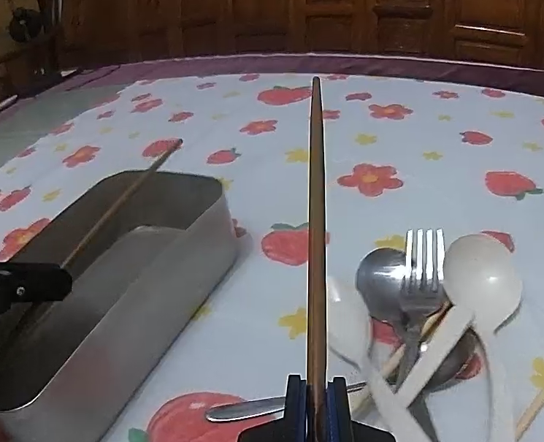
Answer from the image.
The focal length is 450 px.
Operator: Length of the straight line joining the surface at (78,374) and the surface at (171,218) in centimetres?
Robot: roughly 18.0 cm
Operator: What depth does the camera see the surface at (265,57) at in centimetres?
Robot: roughly 131.1 cm
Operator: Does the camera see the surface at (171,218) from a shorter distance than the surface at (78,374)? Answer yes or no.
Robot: no
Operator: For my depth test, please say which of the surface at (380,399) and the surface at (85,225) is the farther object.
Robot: the surface at (85,225)
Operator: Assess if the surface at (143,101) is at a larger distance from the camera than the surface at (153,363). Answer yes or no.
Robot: yes
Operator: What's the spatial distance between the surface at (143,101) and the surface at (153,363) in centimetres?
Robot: roughly 57.9 cm
